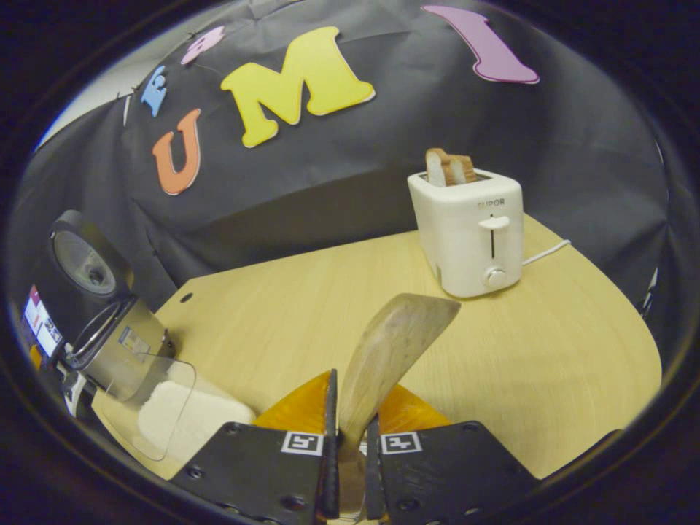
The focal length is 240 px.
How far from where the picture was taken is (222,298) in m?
0.552

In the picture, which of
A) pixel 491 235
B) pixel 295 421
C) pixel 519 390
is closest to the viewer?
pixel 295 421

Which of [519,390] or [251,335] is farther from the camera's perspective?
[251,335]

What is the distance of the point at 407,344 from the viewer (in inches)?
3.28

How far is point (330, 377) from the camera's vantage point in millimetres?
120

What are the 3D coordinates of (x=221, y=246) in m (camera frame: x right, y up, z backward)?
(-0.431, 0.070, -0.725)

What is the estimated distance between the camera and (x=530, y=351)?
0.619 ft

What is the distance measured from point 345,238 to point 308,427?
55.2cm

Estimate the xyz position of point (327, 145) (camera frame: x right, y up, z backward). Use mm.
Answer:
(-49, 295, -471)

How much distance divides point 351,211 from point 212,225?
46.6cm

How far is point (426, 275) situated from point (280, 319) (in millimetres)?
262

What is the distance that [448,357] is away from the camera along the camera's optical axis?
0.746 ft

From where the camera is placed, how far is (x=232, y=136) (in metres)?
0.507

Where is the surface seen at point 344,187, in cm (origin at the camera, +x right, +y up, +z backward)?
(-1.2, 19.6, -52.2)

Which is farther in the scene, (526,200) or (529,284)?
(526,200)

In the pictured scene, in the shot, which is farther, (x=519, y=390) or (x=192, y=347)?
(x=192, y=347)

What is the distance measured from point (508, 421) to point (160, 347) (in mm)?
555

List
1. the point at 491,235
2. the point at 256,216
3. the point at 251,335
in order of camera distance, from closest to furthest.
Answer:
the point at 491,235
the point at 251,335
the point at 256,216

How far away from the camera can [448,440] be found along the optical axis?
56 millimetres

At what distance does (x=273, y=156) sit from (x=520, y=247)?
0.554 metres

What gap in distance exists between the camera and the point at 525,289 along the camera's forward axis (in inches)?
10.63

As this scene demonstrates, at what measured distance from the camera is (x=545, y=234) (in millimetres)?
366

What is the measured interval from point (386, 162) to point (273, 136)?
0.922 ft
